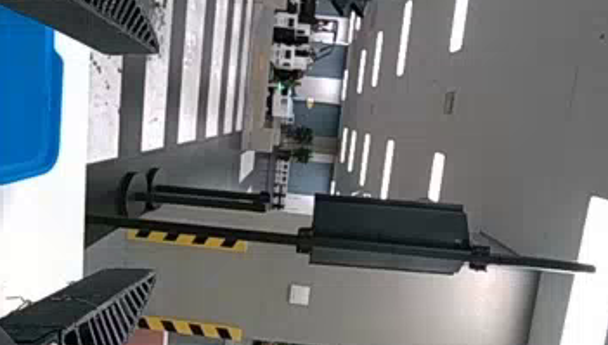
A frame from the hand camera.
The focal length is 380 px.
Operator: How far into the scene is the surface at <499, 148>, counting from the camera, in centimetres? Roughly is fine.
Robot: approximately 313 cm
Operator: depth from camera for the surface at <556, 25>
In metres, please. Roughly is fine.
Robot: approximately 2.54 m
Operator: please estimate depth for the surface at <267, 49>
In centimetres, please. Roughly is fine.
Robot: approximately 729 cm
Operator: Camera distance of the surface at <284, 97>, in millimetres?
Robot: approximately 9484 mm
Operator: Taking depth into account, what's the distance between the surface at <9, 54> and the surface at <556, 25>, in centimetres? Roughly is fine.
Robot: approximately 310 cm
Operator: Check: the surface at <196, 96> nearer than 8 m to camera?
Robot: yes
